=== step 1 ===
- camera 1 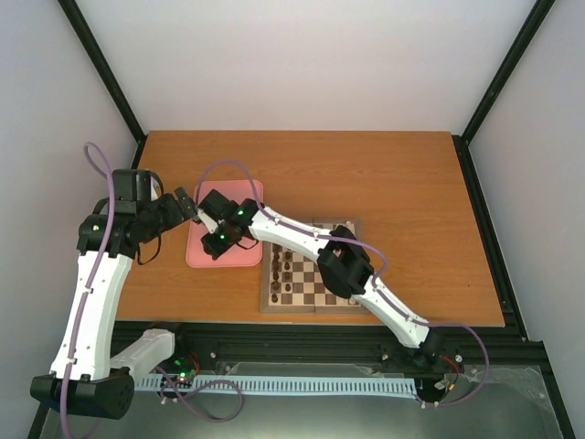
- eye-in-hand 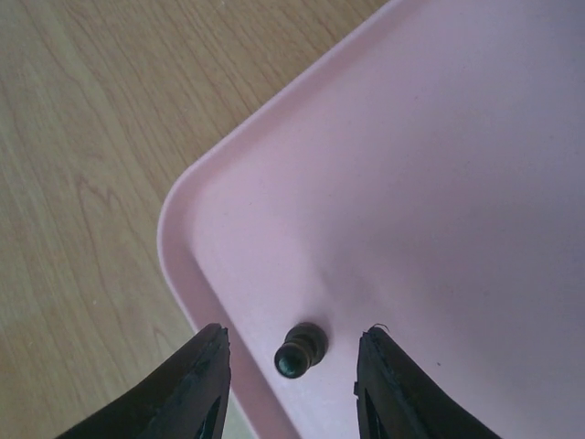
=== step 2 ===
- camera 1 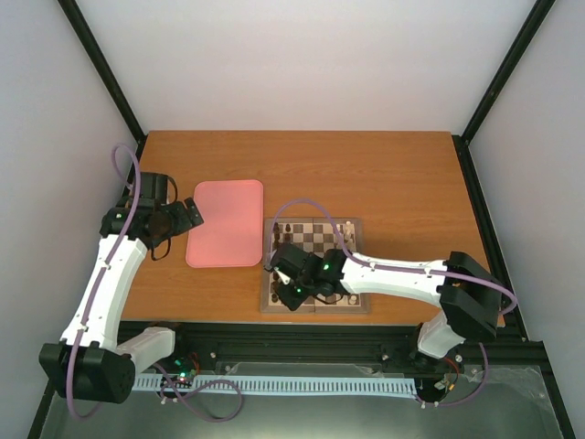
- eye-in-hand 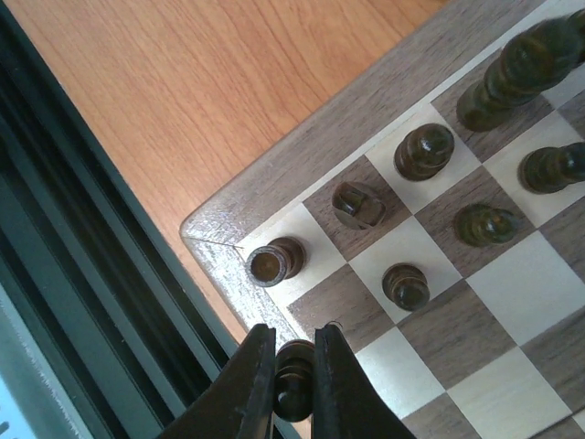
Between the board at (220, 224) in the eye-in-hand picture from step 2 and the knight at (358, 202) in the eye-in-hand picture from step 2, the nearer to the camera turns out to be the knight.
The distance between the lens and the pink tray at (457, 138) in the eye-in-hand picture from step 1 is 5 in.
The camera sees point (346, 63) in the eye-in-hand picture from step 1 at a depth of 5 in.
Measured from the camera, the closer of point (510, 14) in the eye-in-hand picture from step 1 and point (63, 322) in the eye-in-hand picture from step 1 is point (510, 14) in the eye-in-hand picture from step 1.
